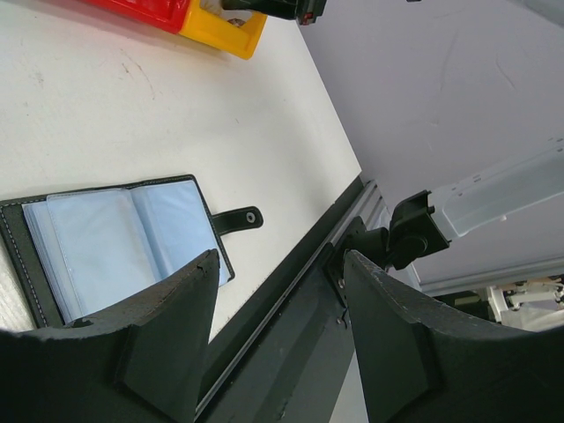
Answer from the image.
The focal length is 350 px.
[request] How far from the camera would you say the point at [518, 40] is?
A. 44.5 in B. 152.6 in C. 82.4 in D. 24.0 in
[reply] D
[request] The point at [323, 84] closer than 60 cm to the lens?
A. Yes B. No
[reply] B
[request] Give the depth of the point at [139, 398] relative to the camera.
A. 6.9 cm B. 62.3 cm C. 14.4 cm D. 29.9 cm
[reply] A
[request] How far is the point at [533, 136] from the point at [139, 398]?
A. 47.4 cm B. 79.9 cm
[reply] B
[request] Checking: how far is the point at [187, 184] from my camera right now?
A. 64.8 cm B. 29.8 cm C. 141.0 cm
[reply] B
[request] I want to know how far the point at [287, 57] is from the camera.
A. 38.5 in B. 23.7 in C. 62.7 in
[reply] B
